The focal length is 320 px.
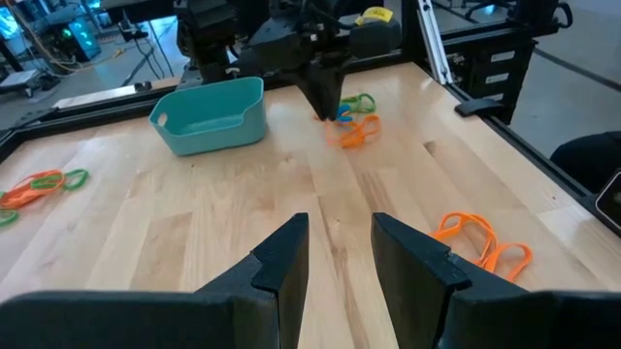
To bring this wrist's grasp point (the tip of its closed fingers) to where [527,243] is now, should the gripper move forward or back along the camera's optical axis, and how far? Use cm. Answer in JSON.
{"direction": "forward", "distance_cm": 15.1}

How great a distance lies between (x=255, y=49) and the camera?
295mm

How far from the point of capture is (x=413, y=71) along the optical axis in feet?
1.776

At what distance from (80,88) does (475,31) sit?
12.793 ft

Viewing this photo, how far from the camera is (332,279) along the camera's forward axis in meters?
0.262

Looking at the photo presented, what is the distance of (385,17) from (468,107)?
0.612 ft

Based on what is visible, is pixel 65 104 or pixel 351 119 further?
pixel 65 104

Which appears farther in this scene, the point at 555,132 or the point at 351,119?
the point at 555,132

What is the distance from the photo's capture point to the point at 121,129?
1.751 ft

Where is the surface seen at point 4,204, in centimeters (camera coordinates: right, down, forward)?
(-39.4, 3.4, 39.8)

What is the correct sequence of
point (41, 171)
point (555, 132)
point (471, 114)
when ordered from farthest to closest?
point (555, 132), point (41, 171), point (471, 114)

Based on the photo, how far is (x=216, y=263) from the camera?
29.2cm

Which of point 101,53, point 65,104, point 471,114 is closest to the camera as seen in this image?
point 471,114

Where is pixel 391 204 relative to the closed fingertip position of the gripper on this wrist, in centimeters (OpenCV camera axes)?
(6.9, 0.8, 20.7)

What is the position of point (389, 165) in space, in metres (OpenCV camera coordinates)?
(0.088, -0.014, 0.362)

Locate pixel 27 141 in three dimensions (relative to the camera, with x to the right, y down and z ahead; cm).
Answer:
(-50.8, -6.5, 55.3)

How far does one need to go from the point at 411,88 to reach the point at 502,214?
271mm

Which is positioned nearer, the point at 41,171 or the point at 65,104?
the point at 41,171

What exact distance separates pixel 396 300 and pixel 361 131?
1.154 feet

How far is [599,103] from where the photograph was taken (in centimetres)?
171.0

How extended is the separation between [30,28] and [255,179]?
15.012 ft

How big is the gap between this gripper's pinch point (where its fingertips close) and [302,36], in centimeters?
23.2

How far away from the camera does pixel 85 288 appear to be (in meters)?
0.290

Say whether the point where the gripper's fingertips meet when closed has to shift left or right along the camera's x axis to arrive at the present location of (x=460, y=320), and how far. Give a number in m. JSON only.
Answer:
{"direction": "right", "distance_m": 0.017}

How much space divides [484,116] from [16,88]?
4452mm

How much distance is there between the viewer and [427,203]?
31.1 cm

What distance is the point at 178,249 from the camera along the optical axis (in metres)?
0.311
